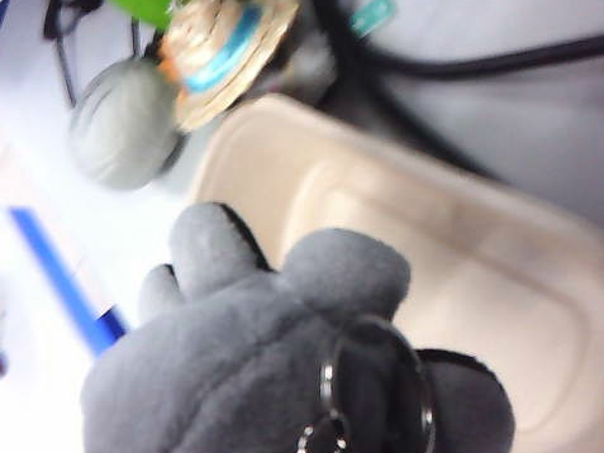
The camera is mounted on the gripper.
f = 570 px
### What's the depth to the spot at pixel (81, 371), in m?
0.393 m.

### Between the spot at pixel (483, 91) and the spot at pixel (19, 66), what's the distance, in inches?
14.5 in.

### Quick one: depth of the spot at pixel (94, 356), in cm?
38.8 cm.

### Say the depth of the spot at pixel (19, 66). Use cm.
44.2 cm.

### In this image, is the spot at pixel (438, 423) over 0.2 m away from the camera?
No.

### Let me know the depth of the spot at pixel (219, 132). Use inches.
9.3 in.

